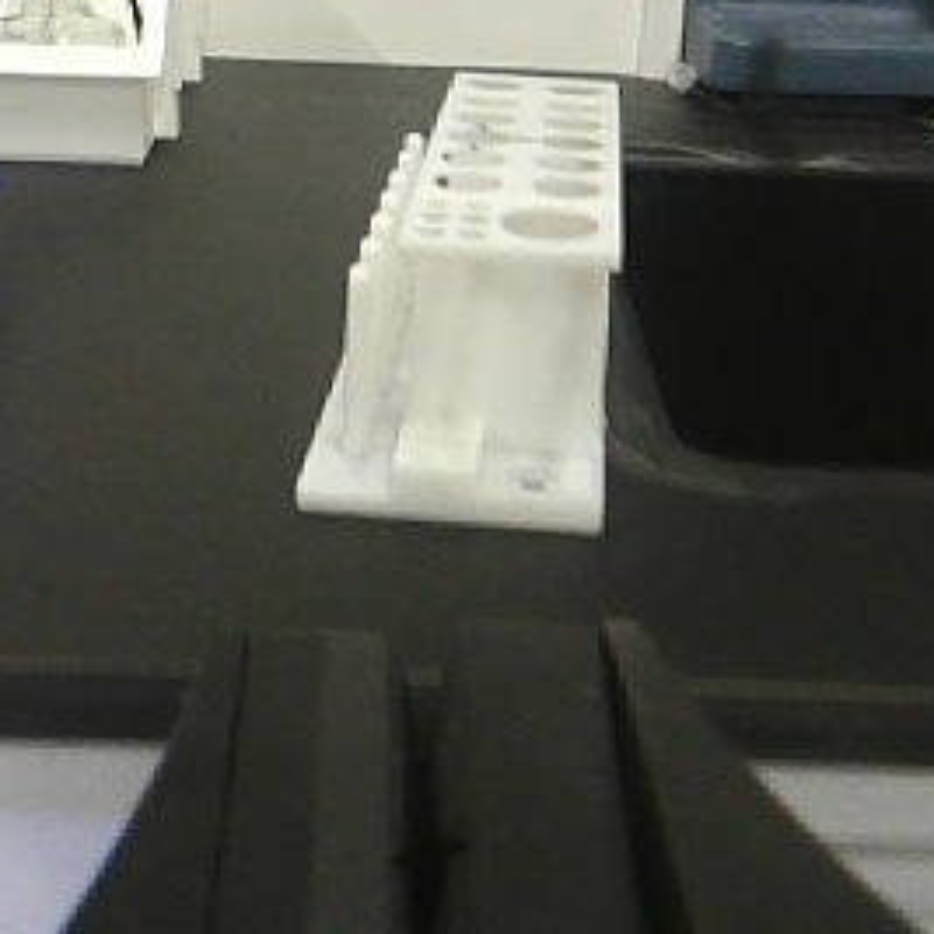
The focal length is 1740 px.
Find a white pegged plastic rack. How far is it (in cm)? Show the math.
Position in the image: (470, 383)
Endpoints: (346, 290), (608, 307)
Span in the image = √((608 − 346)² + (307 − 290)²) = 263 px
Physical span ≈ 8.8 cm
Distance from the camera = focal length × physical span ÷ span in the image = 1740 × 8.8 ÷ 263 = 58.2 cm
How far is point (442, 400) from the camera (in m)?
0.569
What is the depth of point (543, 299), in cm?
55.3
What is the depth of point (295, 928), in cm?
8.8
